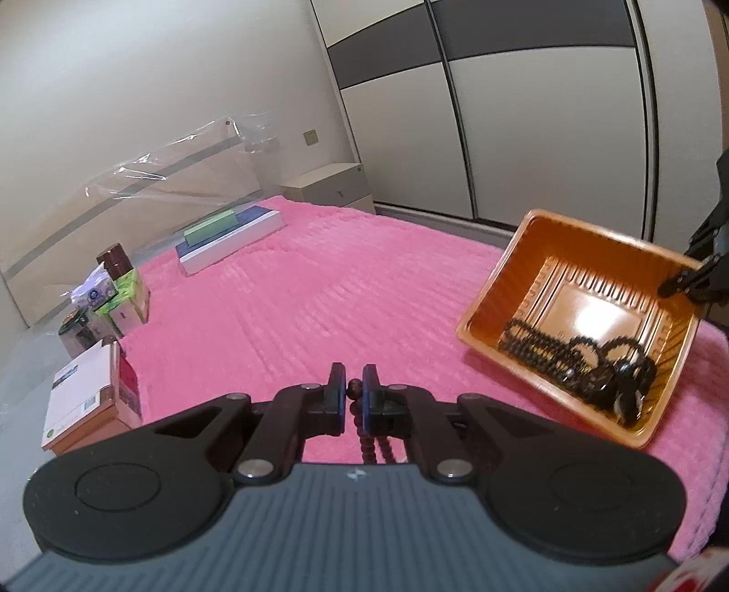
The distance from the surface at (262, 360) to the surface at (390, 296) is 24.1 centimeters.
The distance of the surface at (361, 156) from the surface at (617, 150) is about 158.8 centimeters.
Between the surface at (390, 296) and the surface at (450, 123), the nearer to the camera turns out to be the surface at (390, 296).
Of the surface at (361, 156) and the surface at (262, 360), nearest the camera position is the surface at (262, 360).
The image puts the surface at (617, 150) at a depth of 86.7 centimeters.
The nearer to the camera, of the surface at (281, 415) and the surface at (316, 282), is the surface at (281, 415).
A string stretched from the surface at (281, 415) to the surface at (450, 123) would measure 164.7 centimeters.
